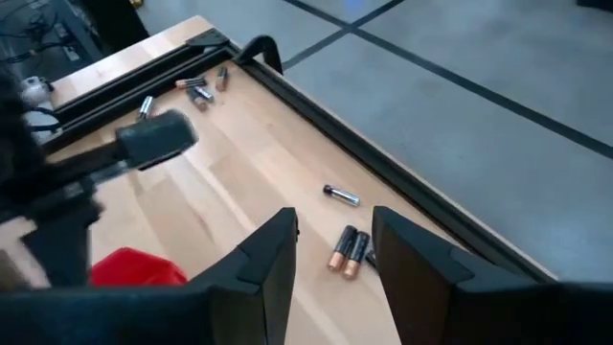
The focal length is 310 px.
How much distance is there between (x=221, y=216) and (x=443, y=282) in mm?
329

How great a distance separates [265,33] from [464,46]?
1.301 m

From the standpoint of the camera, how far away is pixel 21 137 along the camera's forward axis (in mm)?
136

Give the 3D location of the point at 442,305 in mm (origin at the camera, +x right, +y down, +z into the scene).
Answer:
(28, 27, 62)

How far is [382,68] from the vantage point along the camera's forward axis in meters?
1.811

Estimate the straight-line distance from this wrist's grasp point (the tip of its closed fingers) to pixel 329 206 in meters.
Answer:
0.248

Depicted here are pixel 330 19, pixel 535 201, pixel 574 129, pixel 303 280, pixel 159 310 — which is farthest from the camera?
pixel 330 19

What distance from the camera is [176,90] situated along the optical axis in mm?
517

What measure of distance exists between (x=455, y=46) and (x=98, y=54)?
6.777 ft

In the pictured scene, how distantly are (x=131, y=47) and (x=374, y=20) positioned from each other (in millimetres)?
1900

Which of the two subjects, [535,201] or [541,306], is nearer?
[541,306]

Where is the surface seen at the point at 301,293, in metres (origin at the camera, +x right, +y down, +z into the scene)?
(-0.004, 0.119, 0.302)

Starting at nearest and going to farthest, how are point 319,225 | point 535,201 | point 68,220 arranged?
point 68,220 < point 319,225 < point 535,201

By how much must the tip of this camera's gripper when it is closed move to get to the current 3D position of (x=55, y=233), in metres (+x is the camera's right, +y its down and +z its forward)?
(-0.122, 0.009, 0.029)

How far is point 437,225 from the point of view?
1.071 ft

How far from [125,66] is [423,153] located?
1.223 m

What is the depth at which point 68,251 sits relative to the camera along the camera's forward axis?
0.465 feet

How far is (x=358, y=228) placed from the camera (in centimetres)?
33.5

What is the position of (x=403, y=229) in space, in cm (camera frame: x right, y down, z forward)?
(2.7, 1.6, 8.5)

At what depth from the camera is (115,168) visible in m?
0.161

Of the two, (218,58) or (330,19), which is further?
(330,19)

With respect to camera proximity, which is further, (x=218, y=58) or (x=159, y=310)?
(x=218, y=58)

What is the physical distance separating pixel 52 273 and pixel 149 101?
1.349ft

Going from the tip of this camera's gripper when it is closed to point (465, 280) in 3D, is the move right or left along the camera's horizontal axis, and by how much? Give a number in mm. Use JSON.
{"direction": "right", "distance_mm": 20}

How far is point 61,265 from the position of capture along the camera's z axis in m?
0.140

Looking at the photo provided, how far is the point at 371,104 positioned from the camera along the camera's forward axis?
164.5cm

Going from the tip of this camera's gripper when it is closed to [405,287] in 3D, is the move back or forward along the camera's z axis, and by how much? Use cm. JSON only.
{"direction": "back", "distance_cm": 3.0}
